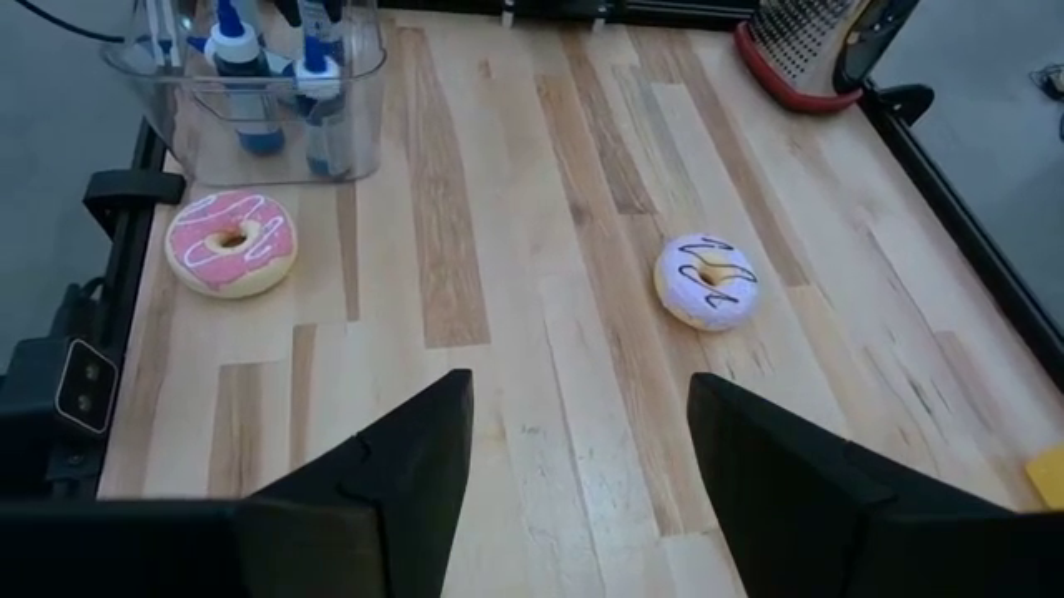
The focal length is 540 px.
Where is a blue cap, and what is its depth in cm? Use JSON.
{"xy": [230, 27], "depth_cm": 36.0}
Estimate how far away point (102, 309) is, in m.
0.349
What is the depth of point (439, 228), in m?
0.435
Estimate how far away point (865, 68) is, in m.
0.585
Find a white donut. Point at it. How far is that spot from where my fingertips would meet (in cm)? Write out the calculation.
Where the fingertips would meet: pixel (584, 394), depth ≈ 10.9 cm
White donut: pixel (704, 273), depth ≈ 43.1 cm
Forward = object depth - fingertip depth = 43.1 - 10.9 = 32.2 cm
Right of the fingertips ≈ 12.7 cm
Down from the fingertips ≈ -4.3 cm
Total distance = sqrt(forward^2 + right^2 + down^2) = sqrt(32.2^2 + 12.7^2 + (-4.3)^2) = 34.9 cm
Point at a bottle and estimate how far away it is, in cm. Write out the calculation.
Location: (323, 100)
Edge pixels: (312, 36), (334, 176)
Apparent size = sqrt((334 - 312)^2 + (176 - 36)^2) = 142 px
Physical size ≈ 10.4 cm
Depth = focal length * physical size / apparent size = 540 * 10.4 / 142 = 39.5 cm
